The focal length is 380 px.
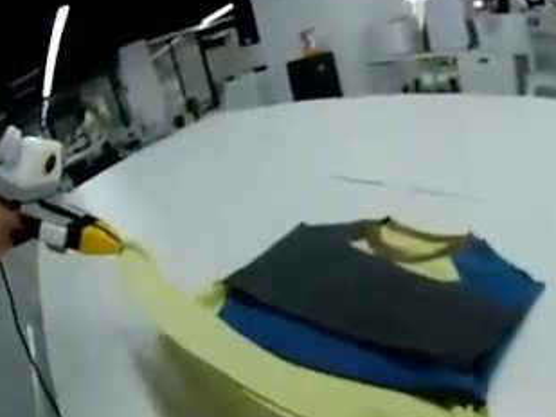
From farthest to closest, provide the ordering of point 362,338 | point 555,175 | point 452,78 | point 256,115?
point 452,78 > point 256,115 > point 555,175 > point 362,338

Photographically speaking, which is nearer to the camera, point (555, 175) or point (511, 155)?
point (555, 175)

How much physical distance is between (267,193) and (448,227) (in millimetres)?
369

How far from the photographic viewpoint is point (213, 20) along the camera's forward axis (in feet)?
18.06

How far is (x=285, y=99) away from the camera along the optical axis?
330.4 centimetres

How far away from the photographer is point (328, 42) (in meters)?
2.85

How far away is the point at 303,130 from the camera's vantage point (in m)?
1.09

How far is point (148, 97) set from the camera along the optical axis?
18.817 ft

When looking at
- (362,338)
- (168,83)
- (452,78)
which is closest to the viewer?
(362,338)

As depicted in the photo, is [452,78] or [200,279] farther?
[452,78]

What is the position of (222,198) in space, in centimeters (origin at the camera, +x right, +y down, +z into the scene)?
(-11.3, -2.1, 76.6)

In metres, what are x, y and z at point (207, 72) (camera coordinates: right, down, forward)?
(-1.208, -2.155, 5.801)

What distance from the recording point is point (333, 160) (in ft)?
2.50

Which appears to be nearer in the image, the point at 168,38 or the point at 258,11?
the point at 258,11

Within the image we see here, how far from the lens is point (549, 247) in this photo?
0.32m

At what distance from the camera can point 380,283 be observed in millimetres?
365

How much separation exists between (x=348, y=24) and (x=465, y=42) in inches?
39.40

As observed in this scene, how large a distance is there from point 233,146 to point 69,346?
82.9 centimetres

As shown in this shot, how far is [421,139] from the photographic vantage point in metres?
0.73

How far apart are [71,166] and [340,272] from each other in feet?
18.25

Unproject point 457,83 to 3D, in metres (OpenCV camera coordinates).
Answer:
(1.151, -0.872, 2.251)

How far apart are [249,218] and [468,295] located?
0.40 m

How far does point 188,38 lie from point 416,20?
4.23 m
